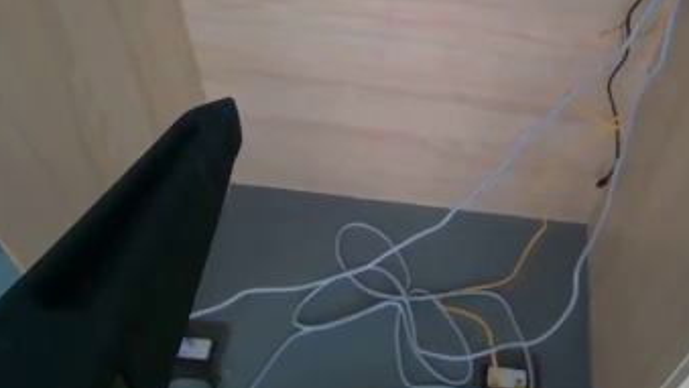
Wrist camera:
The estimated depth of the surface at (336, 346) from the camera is 123 cm.
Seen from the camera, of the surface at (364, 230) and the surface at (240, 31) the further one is the surface at (364, 230).
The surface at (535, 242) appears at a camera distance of 130 cm.
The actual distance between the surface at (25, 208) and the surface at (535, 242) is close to 87 cm.
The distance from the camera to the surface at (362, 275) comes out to 130 cm.
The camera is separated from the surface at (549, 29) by 97 cm.
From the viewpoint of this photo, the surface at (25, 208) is 81 cm away.
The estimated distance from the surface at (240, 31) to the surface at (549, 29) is 48 cm.
